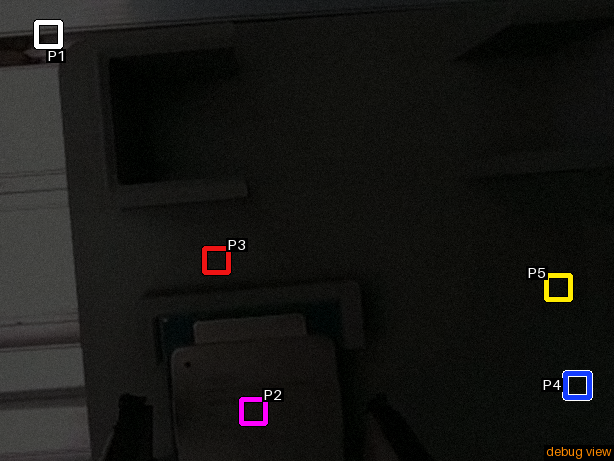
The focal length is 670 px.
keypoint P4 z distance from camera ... 198 mm
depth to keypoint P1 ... 181 mm
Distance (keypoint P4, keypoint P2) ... 92 mm
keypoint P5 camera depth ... 196 mm
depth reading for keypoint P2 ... 171 mm
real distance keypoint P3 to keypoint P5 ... 95 mm
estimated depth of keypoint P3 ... 183 mm
